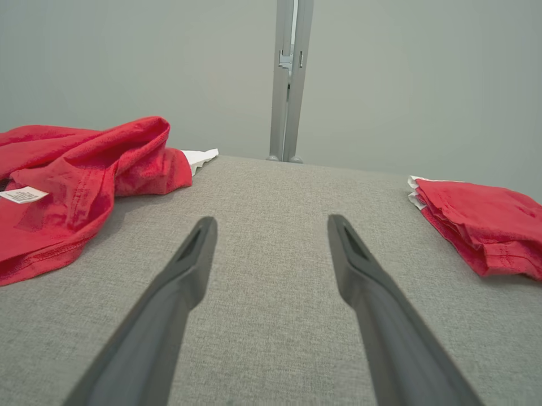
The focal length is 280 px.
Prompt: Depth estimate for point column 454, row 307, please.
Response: Somewhere near 22.8 centimeters.

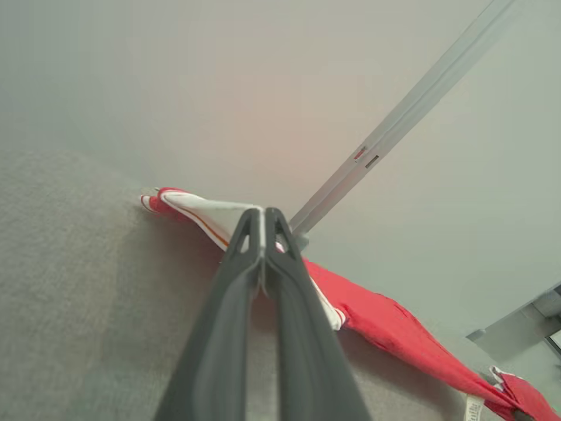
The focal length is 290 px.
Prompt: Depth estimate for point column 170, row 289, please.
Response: Somewhere near 20.9 centimeters.

